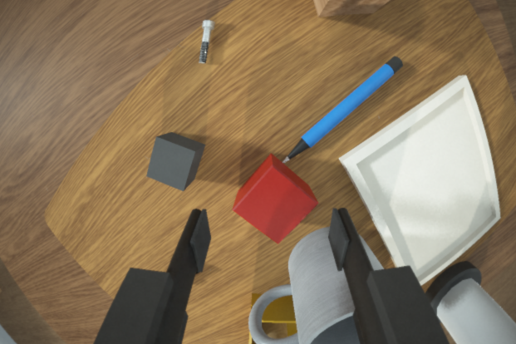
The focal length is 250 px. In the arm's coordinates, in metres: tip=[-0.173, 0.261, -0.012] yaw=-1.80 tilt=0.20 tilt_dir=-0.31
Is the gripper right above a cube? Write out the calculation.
Cube: pixel (274, 199)
Going straight down, the gripper lands at: (268, 201)
Error right in the picture ≈ 0.004 m
Error up in the picture ≈ 0.001 m
Picture right, in the arm's axes = (cos(yaw), sin(yaw)) = (cos(-1.80), sin(-1.80)) = (-0.227, -0.974)
Picture up, in the arm's axes = (-sin(yaw), cos(yaw)) = (0.974, -0.227)
Move = error right * picture right + error up * picture up = 0.004 * (-0.227, -0.974) + 0.001 * (0.974, -0.227) = (0.000, -0.004) m
Goal = tip + move = (-0.173, 0.261) + (0.000, -0.004) = (-0.173, 0.257) m
Length of the move = sqrt(0.000^2 + (-0.004)^2) = 0.004 m
Lined up (within 0.02 m)? 0.004 < 0.02, so yes
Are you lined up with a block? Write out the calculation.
Block: pixel (174, 160)
Going straight down, the gripper lands at: (268, 201)
Error right in the picture ≈ -0.062 m
Error up in the picture ≈ 0.025 m
Picture right, in the arm's axes = (cos(yaw), sin(yaw)) = (cos(-1.80), sin(-1.80)) = (-0.227, -0.974)
Picture up, in the arm's axes = (-sin(yaw), cos(yaw)) = (0.974, -0.227)
Move = error right * picture right + error up * picture up = -0.062 * (-0.227, -0.974) + 0.025 * (0.974, -0.227) = (0.038, 0.055) m
Goal = tip + move = (-0.173, 0.261) + (0.038, 0.055) = (-0.135, 0.316) m
Length of the move = sqrt(0.038^2 + 0.055^2) = 0.067 m
Lined up (within 0.02 m)? 0.067 >= 0.02, so no
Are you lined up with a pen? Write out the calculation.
Pen: pixel (346, 106)
Going straight down, the gripper lands at: (268, 201)
Error right in the picture ≈ 0.057 m
Error up in the picture ≈ 0.060 m
Picture right, in the arm's axes = (cos(yaw), sin(yaw)) = (cos(-1.80), sin(-1.80)) = (-0.227, -0.974)
Picture up, in the arm's axes = (-sin(yaw), cos(yaw)) = (0.974, -0.227)
Move = error right * picture right + error up * picture up = 0.057 * (-0.227, -0.974) + 0.060 * (0.974, -0.227) = (0.046, -0.069) m
Goal = tip + move = (-0.173, 0.261) + (0.046, -0.069) = (-0.127, 0.192) m
Length of the move = sqrt(0.046^2 + (-0.069)^2) = 0.083 m
Lined up (within 0.02 m)? 0.083 >= 0.02, so no
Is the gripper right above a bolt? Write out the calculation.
Bolt: pixel (205, 40)
Going straight down, the gripper lands at: (268, 201)
Error right in the picture ≈ -0.044 m
Error up in the picture ≈ 0.110 m
Picture right, in the arm's axes = (cos(yaw), sin(yaw)) = (cos(-1.80), sin(-1.80)) = (-0.227, -0.974)
Picture up, in the arm's axes = (-sin(yaw), cos(yaw)) = (0.974, -0.227)
Move = error right * picture right + error up * picture up = -0.044 * (-0.227, -0.974) + 0.110 * (0.974, -0.227) = (0.117, 0.018) m
Goal = tip + move = (-0.173, 0.261) + (0.117, 0.018) = (-0.056, 0.279) m
Length of the move = sqrt(0.117^2 + 0.018^2) = 0.118 m
Lined up (within 0.02 m)? 0.118 >= 0.02, so no
